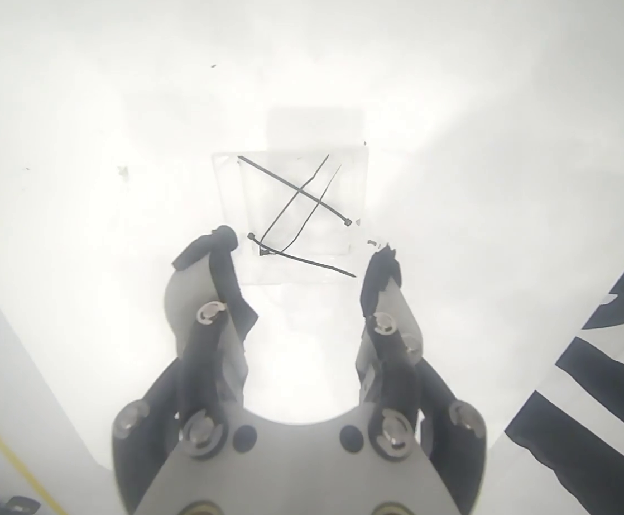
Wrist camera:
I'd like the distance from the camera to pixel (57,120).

~182 mm

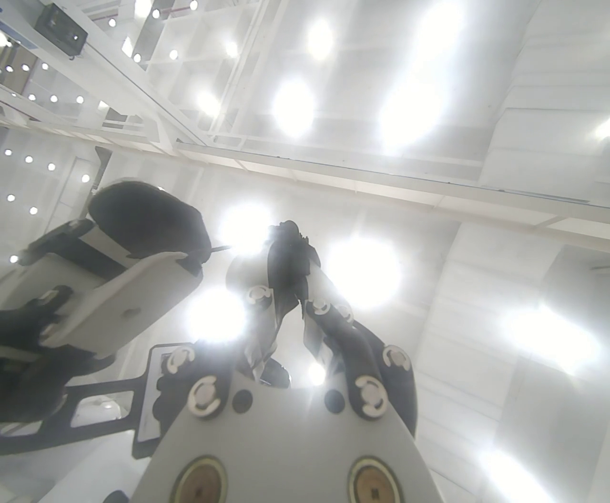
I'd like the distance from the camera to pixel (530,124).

~5341 mm

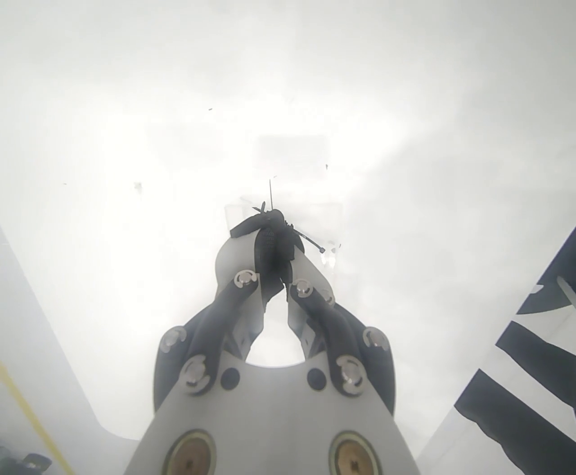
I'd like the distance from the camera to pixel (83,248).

~244 mm

